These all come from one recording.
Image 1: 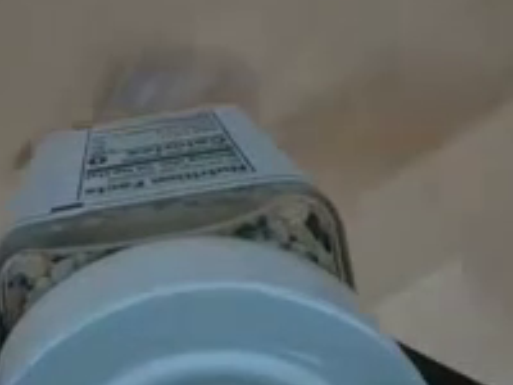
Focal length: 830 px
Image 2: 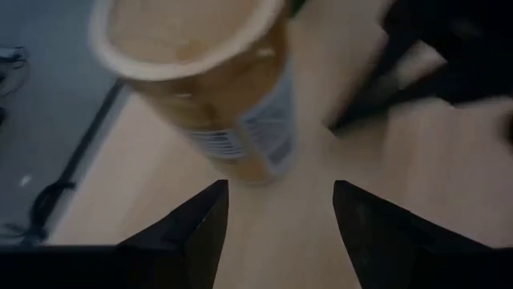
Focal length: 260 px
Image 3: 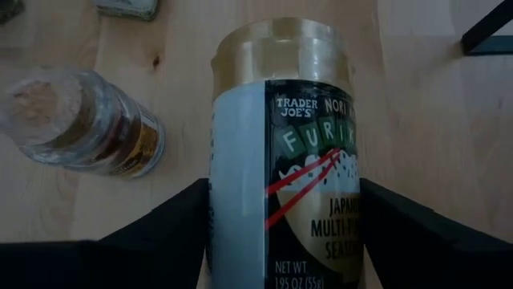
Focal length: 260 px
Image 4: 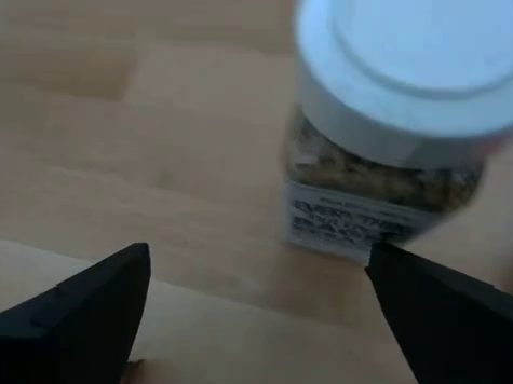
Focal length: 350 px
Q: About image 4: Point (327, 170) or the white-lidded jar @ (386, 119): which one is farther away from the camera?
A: point (327, 170)
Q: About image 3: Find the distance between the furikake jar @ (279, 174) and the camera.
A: around 76 mm
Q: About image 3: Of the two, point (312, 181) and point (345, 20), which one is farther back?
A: point (345, 20)
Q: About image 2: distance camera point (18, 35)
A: around 1891 mm
